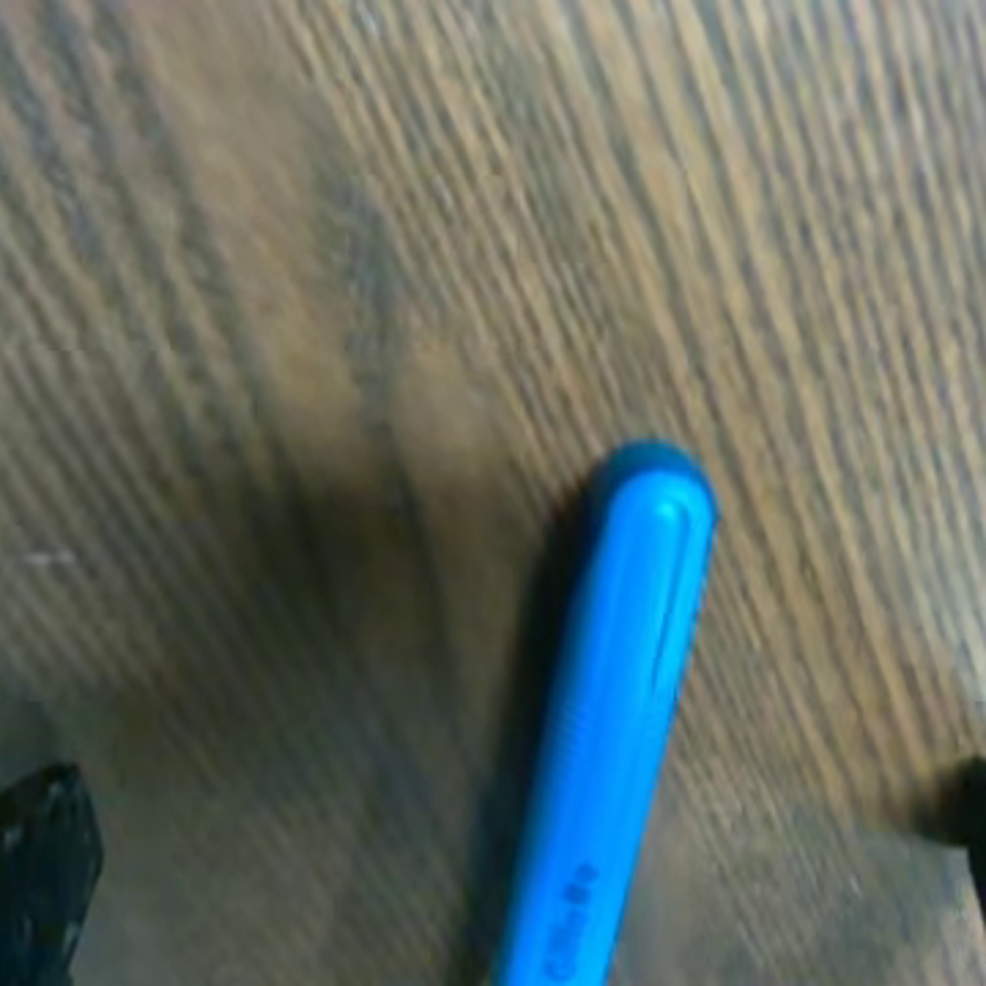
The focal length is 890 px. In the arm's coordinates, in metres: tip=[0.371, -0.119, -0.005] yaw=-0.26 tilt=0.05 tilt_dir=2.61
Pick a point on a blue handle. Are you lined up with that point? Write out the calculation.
Blue handle: at (609, 686)
Going straight down, the gripper lands at: (510, 816)
Offset right in the image ≈ 0.009 m
Offset up in the image ≈ 0.021 m
Image right, in the arm's axes = (cos(yaw), sin(yaw)) = (cos(-0.26), sin(-0.26)) = (0.966, -0.257)
Image up, in the arm's axes = (-sin(yaw), cos(yaw)) = (0.257, 0.966)
Move = offset right · image right + offset up · image up = 0.009 · (0.966, -0.257) + 0.021 · (0.257, 0.966) = (0.014, 0.018) m
Target = tip + move = (0.371, -0.119) + (0.014, 0.018) = (0.385, -0.101) m
Length of the move = √(0.014² + 0.018²) = 0.023 m
Lined up (within 0.02 m)? 0.023 ≥ 0.02, so no
